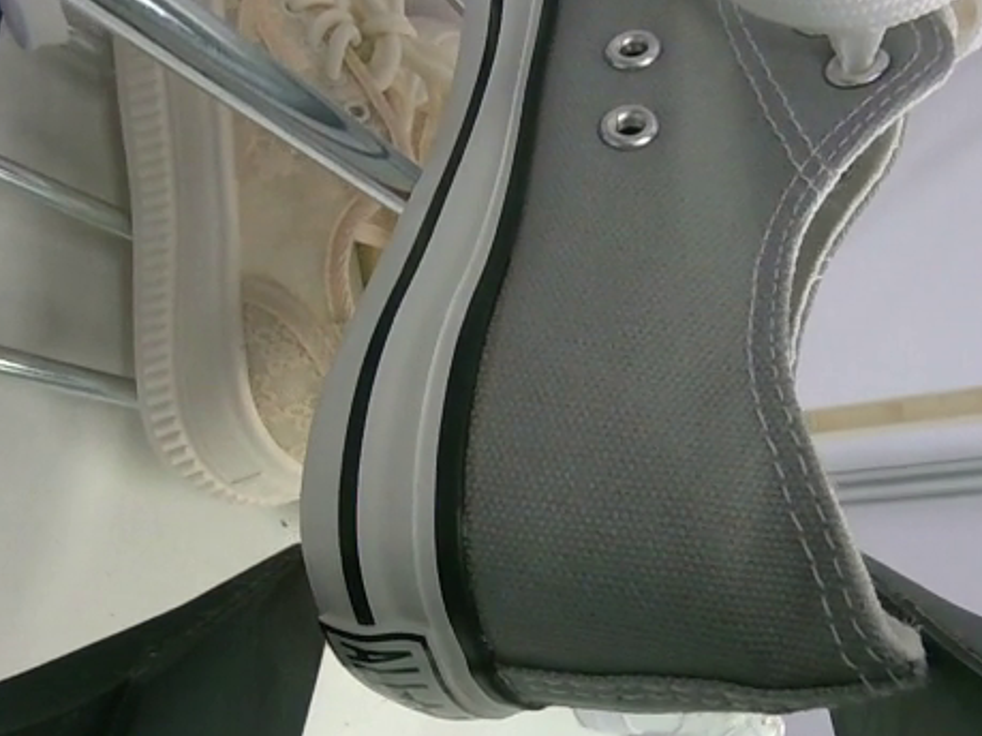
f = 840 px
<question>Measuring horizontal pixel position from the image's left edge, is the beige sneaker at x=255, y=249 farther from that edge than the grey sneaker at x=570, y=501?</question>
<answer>No</answer>
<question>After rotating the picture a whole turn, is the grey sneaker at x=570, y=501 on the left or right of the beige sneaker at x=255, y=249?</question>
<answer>Right</answer>
